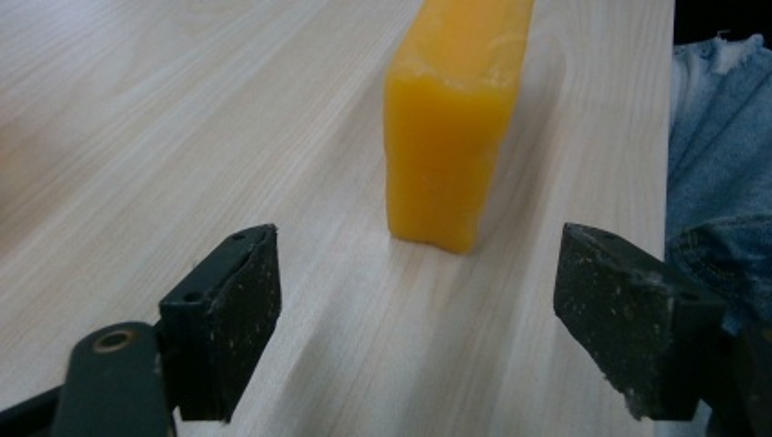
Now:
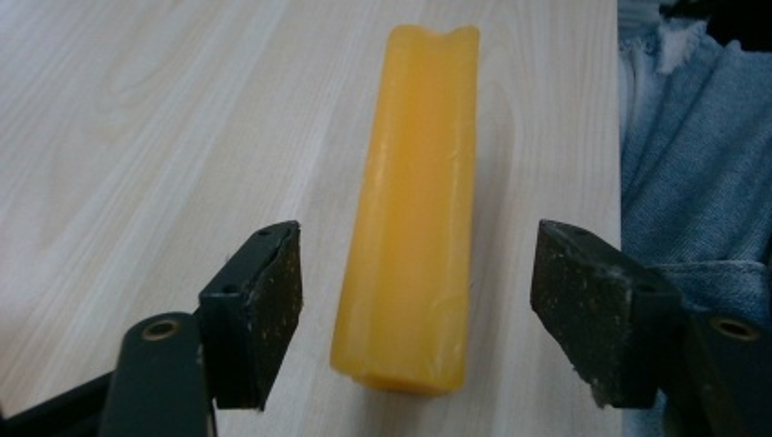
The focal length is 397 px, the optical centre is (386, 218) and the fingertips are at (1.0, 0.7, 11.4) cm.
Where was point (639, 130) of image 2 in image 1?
[690, 116]
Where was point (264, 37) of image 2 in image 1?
out of view
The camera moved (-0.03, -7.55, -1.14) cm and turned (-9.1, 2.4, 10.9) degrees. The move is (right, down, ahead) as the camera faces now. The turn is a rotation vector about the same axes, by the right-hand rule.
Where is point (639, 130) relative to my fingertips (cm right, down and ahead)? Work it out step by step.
Same point in image 1: (690, 116)
Lens distortion: small
Corrected for the turn = (690, 116) rotated by (9.1, -2.4, -10.9) degrees = (652, -8)
Disparity in y = -8 - 130 = -138 px
Pixels from centre = -8 - 218 = -226 px
Depth = (focal length · move down - pixels from centre · move ahead) / disparity = (397 · (-7.55) - (-226) · (-1.14)) / (-138) = (-2997.35 - 257.64) / (-138) = -3254.99 / (-138) = 23.6 cm
Right of the camera ≈ 15.3 cm
Down from the camera ≈ -5.3 cm
Offset = (right, down, depth) - fingertips = (15.3, -5.3, 23.6) - (1.0, 0.7, 11.4) = (14.3, -6.0, 12.2) cm
Between the fingers? no
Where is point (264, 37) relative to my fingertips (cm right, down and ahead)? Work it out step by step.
Same point in image 1: out of view, so can't triangulate
Depth by eye ≈ 23.3 cm
Right of the camera ≈ -7.2 cm
Down from the camera ≈ -10.8 cm
Offset = (right, down, depth) - fingertips = (-7.2, -10.8, 23.3) - (1.0, 0.7, 11.4) = (-8.2, -11.5, 11.9) cm
Between the fingers? no
